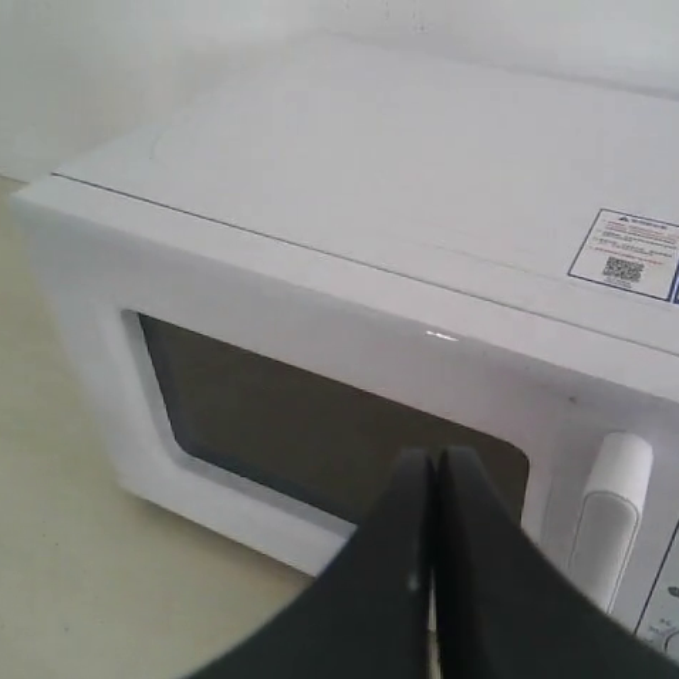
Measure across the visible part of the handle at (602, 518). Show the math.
Actual size ≈ 2.1 cm
Edge pixels: (578, 514), (638, 526)
Apparent size = √((638 − 578)² + (526 − 514)²) = 61 px
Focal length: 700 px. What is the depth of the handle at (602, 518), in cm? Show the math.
Depth = focal length × actual size ÷ apparent size = 700 × 2.1 ÷ 61 = 24.1 cm
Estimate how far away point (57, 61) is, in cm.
78.0
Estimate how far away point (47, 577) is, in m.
0.49
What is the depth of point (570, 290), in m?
0.30
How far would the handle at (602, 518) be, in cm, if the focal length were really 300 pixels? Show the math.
Depth = focal length × actual size ÷ apparent size = 300 × 2.1 ÷ 61 = 10.3 cm
